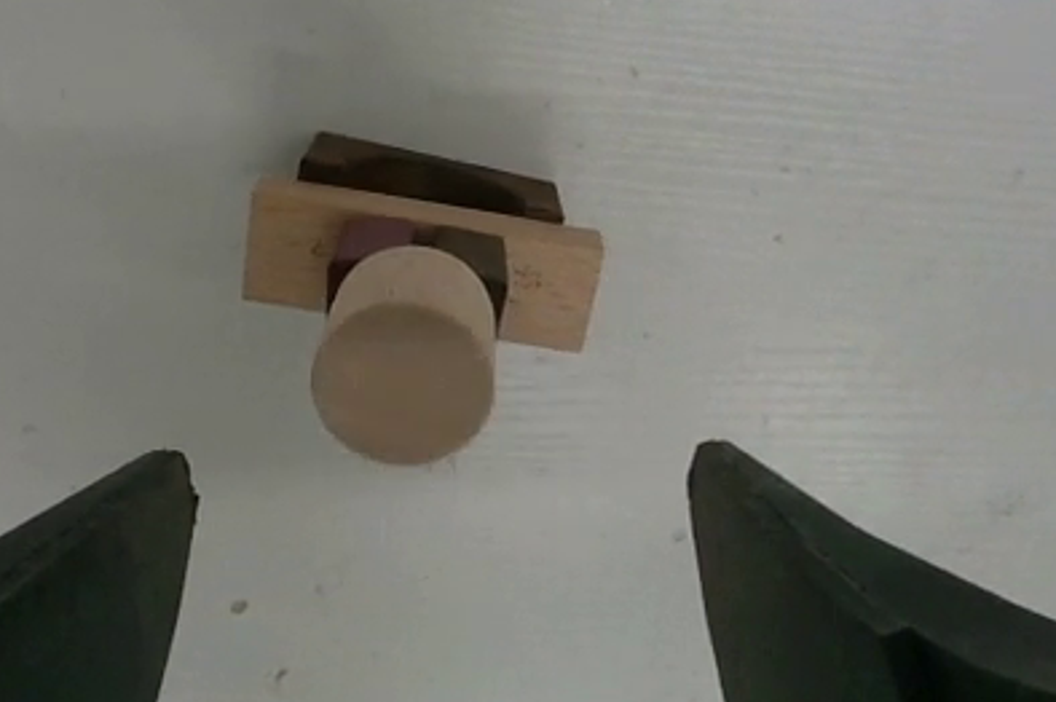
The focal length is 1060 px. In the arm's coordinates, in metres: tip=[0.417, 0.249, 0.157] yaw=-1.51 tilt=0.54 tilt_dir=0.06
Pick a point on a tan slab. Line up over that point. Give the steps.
Tan slab: at (550, 288)
Going straight down, the gripper lands at: (444, 409)
Error right in the image ≈ 0.020 m
Error up in the image ≈ 0.001 m
Image right, in the arm's axes = (cos(yaw), sin(yaw)) = (cos(-1.51), sin(-1.51)) = (0.061, -0.998)
Image up, in the arm's axes = (-sin(yaw), cos(yaw)) = (0.998, 0.061)
Move = error right × image right + error up × image up = 0.020 × (0.061, -0.998) + 0.001 × (0.998, 0.061) = (0.002, -0.020) m
Goal = tip + move = (0.417, 0.249) + (0.002, -0.020) = (0.419, 0.229) m
Distance to move = √(0.002² + (-0.020)²) = 0.02010 m
Lined up already (within 0.02 m)? 0.02010 ≥ 0.02, so no
